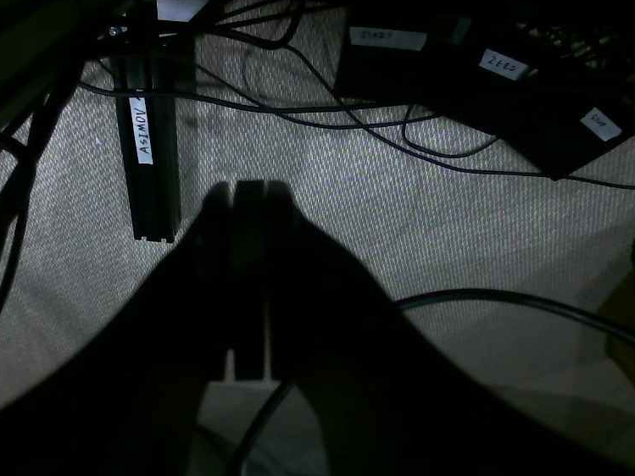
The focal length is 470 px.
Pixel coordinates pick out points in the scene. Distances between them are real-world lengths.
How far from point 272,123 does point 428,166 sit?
0.703 feet

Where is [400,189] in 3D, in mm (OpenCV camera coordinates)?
(113, -67, 651)

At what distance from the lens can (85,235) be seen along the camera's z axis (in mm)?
710

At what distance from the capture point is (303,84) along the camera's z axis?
22.09 inches

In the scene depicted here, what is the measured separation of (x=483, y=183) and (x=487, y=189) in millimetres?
11

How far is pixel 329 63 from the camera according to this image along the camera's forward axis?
1.787 ft

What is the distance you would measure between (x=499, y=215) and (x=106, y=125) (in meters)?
0.56

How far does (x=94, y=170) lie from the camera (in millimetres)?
639

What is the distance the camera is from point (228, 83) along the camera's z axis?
557 mm

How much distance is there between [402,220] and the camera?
2.244 feet

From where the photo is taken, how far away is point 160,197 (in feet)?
2.02

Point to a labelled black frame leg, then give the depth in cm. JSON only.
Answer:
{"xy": [147, 157], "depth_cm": 57.8}

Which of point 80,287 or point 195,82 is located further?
point 80,287

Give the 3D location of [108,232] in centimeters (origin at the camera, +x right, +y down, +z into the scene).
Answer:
(-32.8, -0.9, 70.9)

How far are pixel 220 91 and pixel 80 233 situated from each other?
13.37 inches

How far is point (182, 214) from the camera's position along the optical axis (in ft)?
2.22
